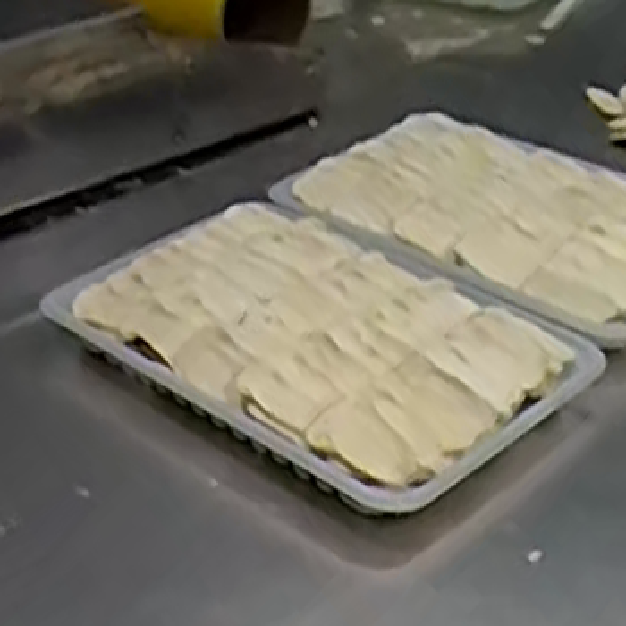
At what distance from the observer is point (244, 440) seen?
514 mm

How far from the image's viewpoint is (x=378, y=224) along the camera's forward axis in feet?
2.09

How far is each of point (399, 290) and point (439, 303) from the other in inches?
0.84

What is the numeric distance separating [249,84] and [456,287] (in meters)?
0.28

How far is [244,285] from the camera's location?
57.1cm

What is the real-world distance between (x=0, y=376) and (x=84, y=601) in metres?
0.16

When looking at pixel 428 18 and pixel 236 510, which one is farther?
pixel 428 18

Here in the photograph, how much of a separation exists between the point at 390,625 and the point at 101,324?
21.4cm

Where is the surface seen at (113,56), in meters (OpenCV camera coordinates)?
(-0.142, -0.183, 0.832)

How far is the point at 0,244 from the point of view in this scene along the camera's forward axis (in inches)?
26.60

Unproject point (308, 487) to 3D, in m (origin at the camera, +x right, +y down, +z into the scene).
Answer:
(-0.002, 0.073, 0.488)

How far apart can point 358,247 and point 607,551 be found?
22.5cm

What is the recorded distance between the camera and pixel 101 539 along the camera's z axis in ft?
1.51

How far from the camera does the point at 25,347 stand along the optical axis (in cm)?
57.9

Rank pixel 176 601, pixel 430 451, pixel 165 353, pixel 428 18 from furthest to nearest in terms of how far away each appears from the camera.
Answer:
1. pixel 428 18
2. pixel 165 353
3. pixel 430 451
4. pixel 176 601

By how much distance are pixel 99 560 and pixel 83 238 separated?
299mm

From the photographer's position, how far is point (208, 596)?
0.43 metres

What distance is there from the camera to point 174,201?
721 mm

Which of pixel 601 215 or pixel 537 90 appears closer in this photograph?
pixel 601 215

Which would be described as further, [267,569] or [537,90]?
[537,90]

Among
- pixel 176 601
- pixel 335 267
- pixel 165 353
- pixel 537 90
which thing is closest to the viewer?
pixel 176 601

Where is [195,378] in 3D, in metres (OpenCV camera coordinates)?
(-0.053, 0.029, 0.519)

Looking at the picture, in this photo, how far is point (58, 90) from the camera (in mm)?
822
